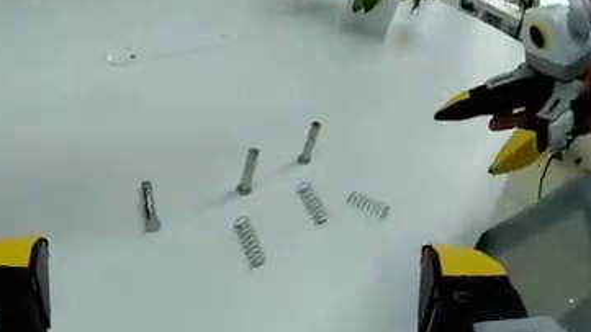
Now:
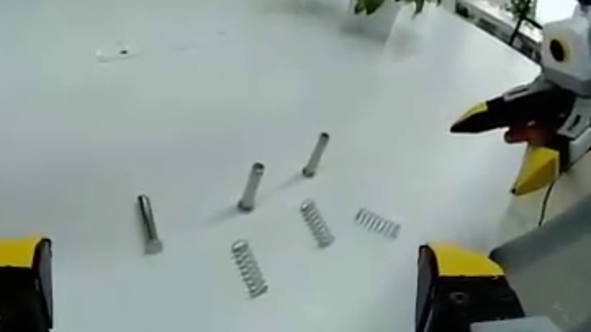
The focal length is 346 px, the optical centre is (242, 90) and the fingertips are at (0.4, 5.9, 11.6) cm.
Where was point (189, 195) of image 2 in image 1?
[190, 180]
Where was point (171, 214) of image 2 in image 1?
[173, 197]
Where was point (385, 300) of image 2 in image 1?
[378, 270]
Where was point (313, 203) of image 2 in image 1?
[309, 186]
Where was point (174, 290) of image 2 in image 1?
[176, 263]
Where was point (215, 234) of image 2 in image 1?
[215, 214]
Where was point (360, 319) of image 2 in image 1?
[353, 290]
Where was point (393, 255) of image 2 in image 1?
[385, 233]
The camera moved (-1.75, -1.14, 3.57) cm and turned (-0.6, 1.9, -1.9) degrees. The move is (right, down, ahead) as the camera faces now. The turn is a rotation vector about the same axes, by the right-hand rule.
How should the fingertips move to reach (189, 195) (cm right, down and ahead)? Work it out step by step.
Match in image 1: (190, 180)
Lens distortion: too large to triangulate
Estimated depth ≈ 33.3 cm
Right of the camera ≈ -5.3 cm
Down from the camera ≈ 10.6 cm
From the fingertips = (right, down, depth) − fingertips = (-5.3, 10.6, 33.3) − (0.4, 5.9, 11.6) = (-5.7, 4.7, 21.7) cm
If I closed now, would that point be between the fingertips? no
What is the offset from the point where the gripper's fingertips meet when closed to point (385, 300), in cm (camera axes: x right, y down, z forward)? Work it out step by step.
Match in image 1: (378, 270)
Lens distortion: too large to triangulate
Estimated depth ≈ 25.8 cm
Right of the camera ≈ 13.3 cm
Down from the camera ≈ 19.5 cm
From the fingertips = (right, down, depth) − fingertips = (13.3, 19.5, 25.8) − (0.4, 5.9, 11.6) = (12.9, 13.6, 14.2) cm
If I closed now, would that point be between the fingertips? no
